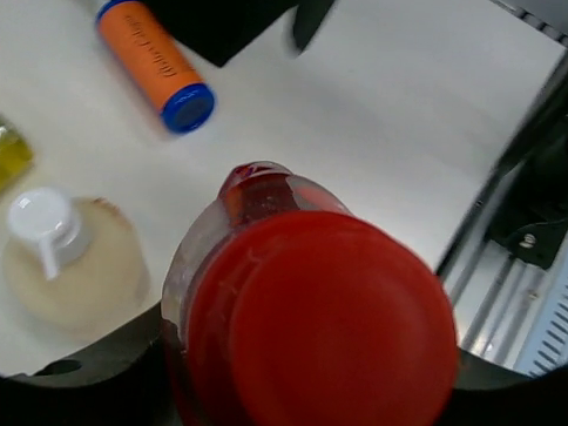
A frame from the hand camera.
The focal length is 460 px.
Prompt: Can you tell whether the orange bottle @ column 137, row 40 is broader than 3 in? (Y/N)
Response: N

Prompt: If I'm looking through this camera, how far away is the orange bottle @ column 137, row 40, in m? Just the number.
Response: 0.416

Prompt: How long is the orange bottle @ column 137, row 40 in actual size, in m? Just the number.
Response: 0.146

